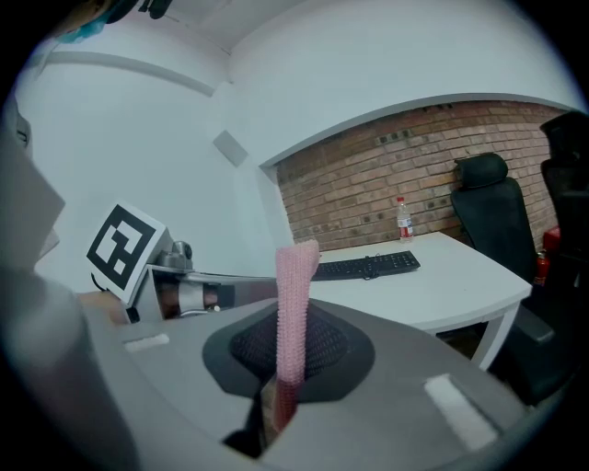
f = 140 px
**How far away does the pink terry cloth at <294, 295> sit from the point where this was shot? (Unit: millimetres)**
83mm.

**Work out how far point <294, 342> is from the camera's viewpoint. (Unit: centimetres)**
8.0cm.

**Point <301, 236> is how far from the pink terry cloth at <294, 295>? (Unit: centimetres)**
89.4cm.

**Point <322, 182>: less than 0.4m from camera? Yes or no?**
No.

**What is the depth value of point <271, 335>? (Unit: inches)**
3.2in.

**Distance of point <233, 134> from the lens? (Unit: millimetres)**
850mm.

